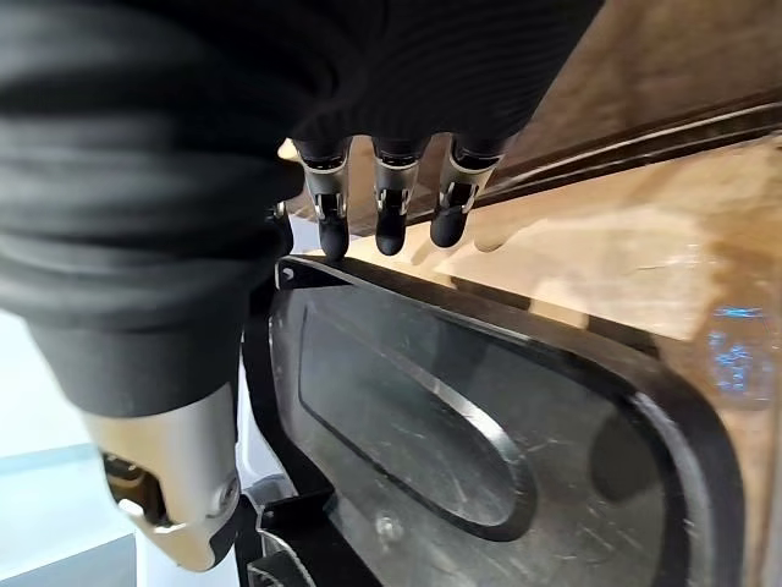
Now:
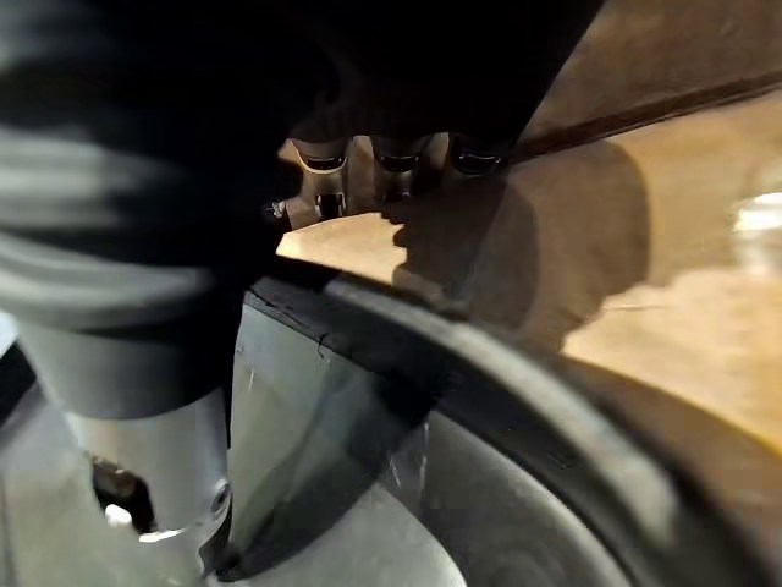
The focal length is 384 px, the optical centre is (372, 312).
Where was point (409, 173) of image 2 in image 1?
on the gripper
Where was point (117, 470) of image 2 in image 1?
on the gripper
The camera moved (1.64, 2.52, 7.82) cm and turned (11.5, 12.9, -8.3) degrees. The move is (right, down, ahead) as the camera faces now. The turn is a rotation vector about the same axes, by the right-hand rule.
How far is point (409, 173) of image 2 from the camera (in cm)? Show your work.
Same point in image 1: it moves with the camera, so can't triangulate
Depth ≈ 13.5 cm
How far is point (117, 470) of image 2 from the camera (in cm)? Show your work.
Same point in image 1: it moves with the camera, so can't triangulate
Depth ≈ 6.7 cm
